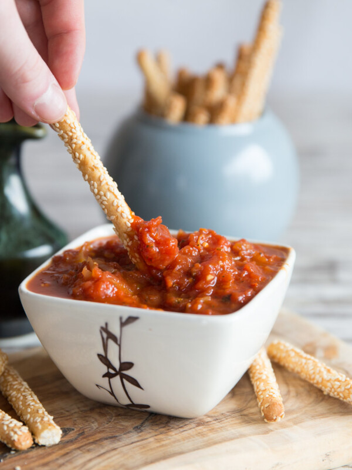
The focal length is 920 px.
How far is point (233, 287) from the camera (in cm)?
38.5
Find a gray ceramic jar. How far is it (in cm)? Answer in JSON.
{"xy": [209, 175], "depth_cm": 56.9}
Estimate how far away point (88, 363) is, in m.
0.39
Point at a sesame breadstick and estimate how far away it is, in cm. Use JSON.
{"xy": [99, 182], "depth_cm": 40.0}
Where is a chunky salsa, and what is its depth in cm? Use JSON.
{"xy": [168, 273], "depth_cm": 39.2}
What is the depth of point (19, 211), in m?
0.50
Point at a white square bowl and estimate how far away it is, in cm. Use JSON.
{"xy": [153, 346], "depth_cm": 37.3}
